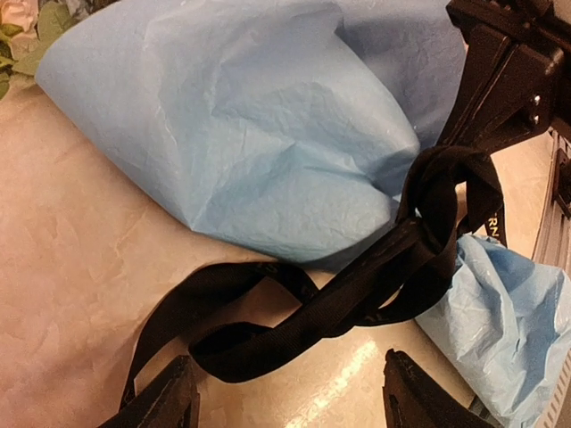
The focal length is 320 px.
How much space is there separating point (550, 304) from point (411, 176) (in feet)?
0.48

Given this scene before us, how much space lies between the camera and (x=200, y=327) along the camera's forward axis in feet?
0.48

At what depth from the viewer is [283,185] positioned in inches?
5.99

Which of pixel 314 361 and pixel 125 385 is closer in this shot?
pixel 125 385

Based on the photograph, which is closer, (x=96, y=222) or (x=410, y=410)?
(x=410, y=410)

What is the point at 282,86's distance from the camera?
15.1 centimetres

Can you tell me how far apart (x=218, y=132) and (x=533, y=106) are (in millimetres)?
167

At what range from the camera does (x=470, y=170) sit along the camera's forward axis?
14.1cm

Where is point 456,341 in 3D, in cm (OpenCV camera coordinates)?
(9.2, 6.8, 14.4)

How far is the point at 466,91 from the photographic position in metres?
0.13

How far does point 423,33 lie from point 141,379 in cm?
26.9

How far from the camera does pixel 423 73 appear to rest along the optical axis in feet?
0.63

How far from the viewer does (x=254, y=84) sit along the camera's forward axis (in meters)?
0.15

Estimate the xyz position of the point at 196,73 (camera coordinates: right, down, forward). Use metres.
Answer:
(-0.045, -0.071, 0.143)

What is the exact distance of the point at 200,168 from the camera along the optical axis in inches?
5.93

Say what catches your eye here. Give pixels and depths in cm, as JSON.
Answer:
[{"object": "paper", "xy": [251, 134], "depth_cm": 16.1}, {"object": "knot", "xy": [433, 192], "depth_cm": 13.5}]

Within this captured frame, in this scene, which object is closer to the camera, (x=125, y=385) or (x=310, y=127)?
(x=125, y=385)

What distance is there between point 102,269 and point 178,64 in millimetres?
110
